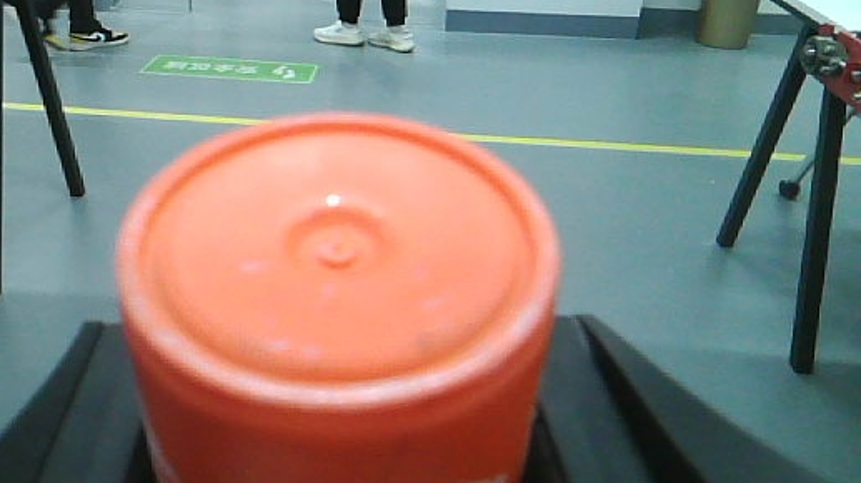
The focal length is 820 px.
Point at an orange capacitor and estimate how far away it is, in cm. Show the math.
Pixel: (337, 277)
Opposite edges: (130, 344), (547, 344)
Apparent size = 547 - 130 = 417 px
True size ≈ 3.8 cm
Distance = focal length × true size / apparent size = 820 × 3.8 / 417 = 7.5 cm
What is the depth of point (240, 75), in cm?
351.8
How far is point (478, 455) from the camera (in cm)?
7.5
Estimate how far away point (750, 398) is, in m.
1.687
